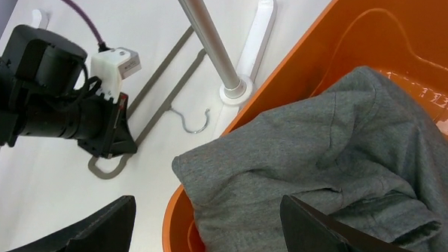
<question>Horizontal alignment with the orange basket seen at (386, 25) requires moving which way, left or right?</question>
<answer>right</answer>
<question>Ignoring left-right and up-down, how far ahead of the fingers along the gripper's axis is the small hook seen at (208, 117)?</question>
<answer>approx. 29.6cm</answer>
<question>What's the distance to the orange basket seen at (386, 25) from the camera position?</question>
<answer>approx. 33.8cm</answer>
